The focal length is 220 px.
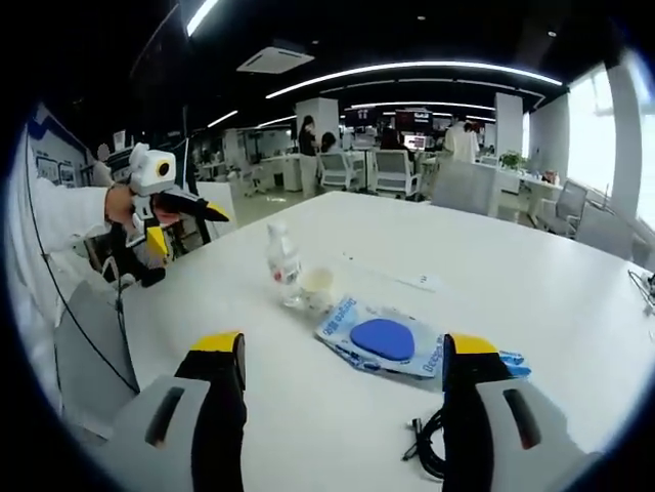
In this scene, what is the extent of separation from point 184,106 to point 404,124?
3199mm

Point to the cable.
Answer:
(435, 445)

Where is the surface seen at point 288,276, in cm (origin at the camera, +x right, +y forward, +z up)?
(-9.4, 38.7, -6.9)

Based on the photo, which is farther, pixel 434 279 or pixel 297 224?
pixel 297 224

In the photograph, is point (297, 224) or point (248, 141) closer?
point (297, 224)

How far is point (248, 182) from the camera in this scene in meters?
4.682

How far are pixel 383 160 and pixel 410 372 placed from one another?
8.541 feet

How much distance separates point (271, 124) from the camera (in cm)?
505.9

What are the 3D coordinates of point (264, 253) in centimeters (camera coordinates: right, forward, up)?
(-22.9, 63.7, -4.6)

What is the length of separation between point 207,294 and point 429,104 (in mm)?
6174

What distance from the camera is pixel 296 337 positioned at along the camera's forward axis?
0.352m

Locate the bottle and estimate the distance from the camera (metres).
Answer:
(281, 263), 0.376 metres

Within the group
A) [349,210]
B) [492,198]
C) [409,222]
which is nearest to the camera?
[409,222]

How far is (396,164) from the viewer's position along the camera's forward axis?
8.079 ft

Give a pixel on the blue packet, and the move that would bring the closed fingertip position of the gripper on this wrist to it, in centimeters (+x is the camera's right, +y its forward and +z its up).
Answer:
[385,339], offset (6.3, 19.1, -10.8)

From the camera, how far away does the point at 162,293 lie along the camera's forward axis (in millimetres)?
444

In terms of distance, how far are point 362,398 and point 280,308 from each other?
25.0 centimetres

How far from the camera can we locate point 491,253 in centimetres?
55.1

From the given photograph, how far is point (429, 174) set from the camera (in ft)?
9.235

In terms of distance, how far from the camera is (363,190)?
3743mm
